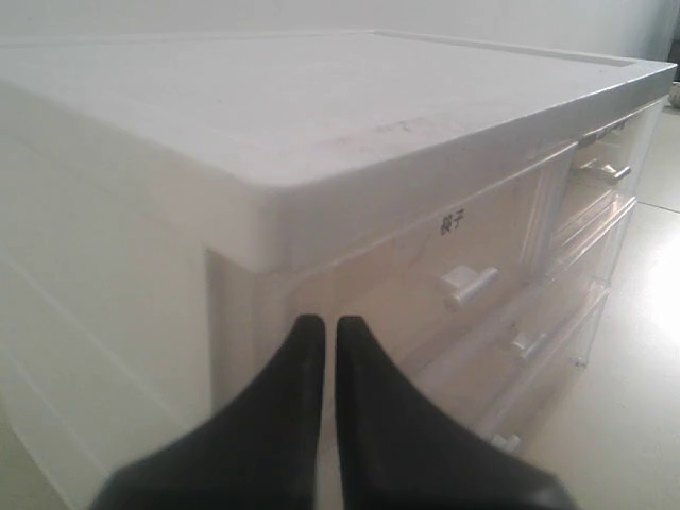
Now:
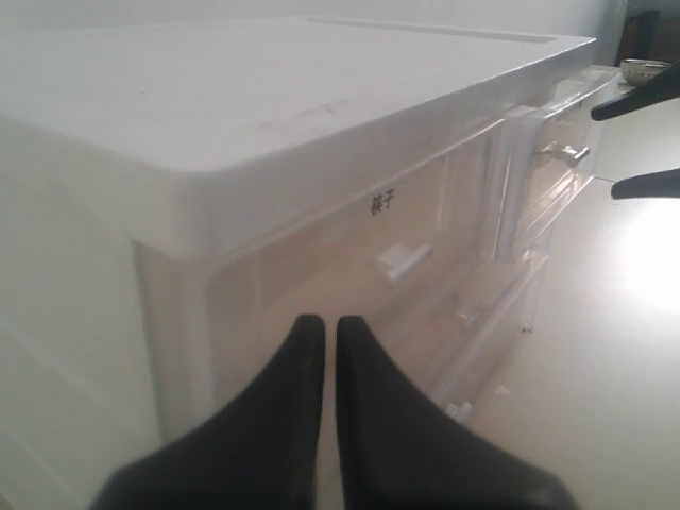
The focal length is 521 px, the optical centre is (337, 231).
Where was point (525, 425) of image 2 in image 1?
[569, 455]
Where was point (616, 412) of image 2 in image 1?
[664, 448]
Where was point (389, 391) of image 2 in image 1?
on the gripper
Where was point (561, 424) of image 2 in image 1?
[607, 457]
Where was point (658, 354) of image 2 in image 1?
out of view
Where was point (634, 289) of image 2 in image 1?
out of view
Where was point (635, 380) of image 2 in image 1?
out of view
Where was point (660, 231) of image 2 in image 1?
out of view
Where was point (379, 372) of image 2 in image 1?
on the gripper
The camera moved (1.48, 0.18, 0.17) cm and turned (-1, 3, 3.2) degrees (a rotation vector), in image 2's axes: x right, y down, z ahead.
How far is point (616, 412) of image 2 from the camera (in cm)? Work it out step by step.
Match in image 1: (664, 448)
Lens distortion: small
With the camera's turn undone = (664, 448) rotated by (1, -3, -3.2) degrees = (636, 414)
Shift in x = 636 - 616 = 20 px
Pixels from centre = 636 - 337 = 299 px
Depth = (focal length · move right - pixels from centre · move ahead) / shift = (521 · 1.48 - 299 · 0.17) / 20 = (771.08 - 50.83) / 20 = 720.25 / 20 = 36.0 cm
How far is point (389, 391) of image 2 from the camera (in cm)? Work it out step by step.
Match in image 1: it moves with the camera, so can't triangulate
Depth by eye ≈ 8.0 cm
